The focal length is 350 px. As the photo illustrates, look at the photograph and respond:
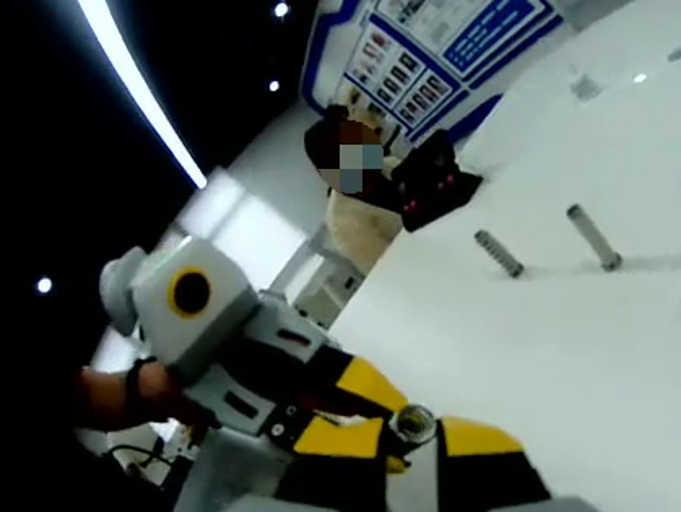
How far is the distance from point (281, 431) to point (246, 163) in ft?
16.138

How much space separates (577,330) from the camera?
184mm

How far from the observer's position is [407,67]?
9.406ft

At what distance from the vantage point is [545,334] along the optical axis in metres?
0.211

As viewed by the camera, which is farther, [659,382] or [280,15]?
[280,15]

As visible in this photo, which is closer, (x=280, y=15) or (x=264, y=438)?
(x=264, y=438)

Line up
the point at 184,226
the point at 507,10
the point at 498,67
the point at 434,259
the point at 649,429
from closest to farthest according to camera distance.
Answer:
the point at 649,429 → the point at 434,259 → the point at 507,10 → the point at 498,67 → the point at 184,226

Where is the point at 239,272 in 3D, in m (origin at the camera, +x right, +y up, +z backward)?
(-0.062, -0.010, -0.201)

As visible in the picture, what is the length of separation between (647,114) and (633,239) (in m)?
0.188

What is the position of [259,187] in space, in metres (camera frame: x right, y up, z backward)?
(-1.165, 0.942, -4.655)

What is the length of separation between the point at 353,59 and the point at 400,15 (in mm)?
993

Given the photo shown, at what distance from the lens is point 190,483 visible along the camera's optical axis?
233 mm

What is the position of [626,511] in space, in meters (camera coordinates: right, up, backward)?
(0.118, -0.118, -0.078)

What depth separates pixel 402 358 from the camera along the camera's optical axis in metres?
0.390

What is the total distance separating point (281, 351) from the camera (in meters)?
0.186

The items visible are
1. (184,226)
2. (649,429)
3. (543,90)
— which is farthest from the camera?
(184,226)

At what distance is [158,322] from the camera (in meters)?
0.162

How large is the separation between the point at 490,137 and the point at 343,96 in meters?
3.739

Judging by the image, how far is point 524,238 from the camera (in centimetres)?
32.4

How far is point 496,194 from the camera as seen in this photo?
0.470 m

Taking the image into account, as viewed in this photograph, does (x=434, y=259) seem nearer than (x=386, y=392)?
No

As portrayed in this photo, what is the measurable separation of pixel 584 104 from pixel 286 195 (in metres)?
4.496

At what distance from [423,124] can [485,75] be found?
3.830 ft
